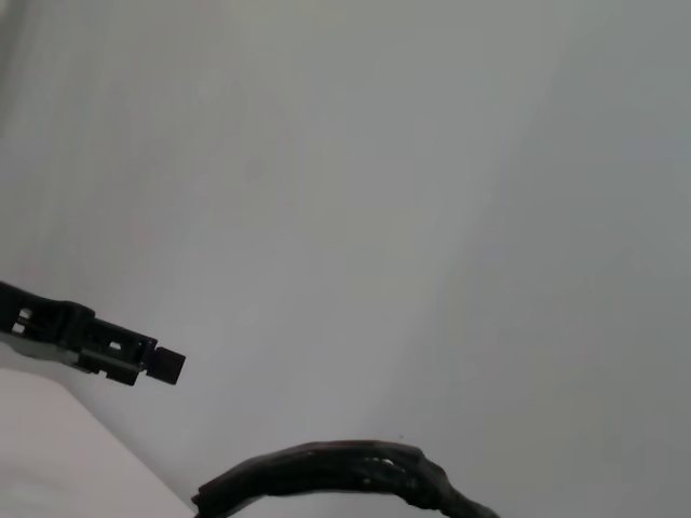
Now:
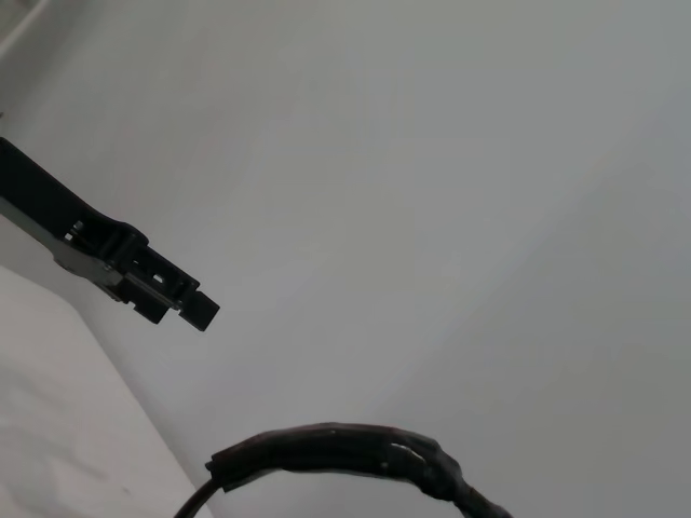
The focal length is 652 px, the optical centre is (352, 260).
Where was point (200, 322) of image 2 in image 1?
[168, 376]
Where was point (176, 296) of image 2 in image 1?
[136, 358]
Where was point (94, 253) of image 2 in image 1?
[45, 337]
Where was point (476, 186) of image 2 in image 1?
[413, 172]
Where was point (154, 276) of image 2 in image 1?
[111, 344]
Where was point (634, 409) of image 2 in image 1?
[608, 351]
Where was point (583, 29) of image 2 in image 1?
out of view
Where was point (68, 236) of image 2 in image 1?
[17, 327]
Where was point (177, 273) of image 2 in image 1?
[132, 336]
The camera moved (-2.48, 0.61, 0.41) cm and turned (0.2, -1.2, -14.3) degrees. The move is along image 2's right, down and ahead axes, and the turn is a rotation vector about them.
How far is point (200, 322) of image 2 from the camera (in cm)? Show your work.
Match in image 1: (168, 376)
Lens distortion: small
Corrected for the turn = (168, 376) rotated by (-0.2, 1.2, 14.3) degrees = (159, 331)
Disparity in x = 159 - 200 = -41 px
Pixels from centre = 159 - 352 = -193 px
Depth = (focal length * move right - pixels from centre * move ahead) / disparity = (652 * (-2.48) - (-193) * 0.41) / (-41) = (-1616.96 - (-79.13)) / (-41) = -1537.83 / (-41) = 37.5 cm
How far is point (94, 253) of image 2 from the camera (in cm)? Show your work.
Match in image 1: (45, 337)
Lens distortion: small
Corrected for the turn = (45, 337) rotated by (-0.2, 1.2, 14.3) degrees = (52, 263)
Disparity in x = 52 - 94 = -42 px
Pixels from centre = 52 - 352 = -300 px
Depth = (focal length * move right - pixels from centre * move ahead) / disparity = (652 * (-2.48) - (-300) * 0.41) / (-42) = (-1616.96 - (-123)) / (-42) = -1493.96 / (-42) = 35.6 cm
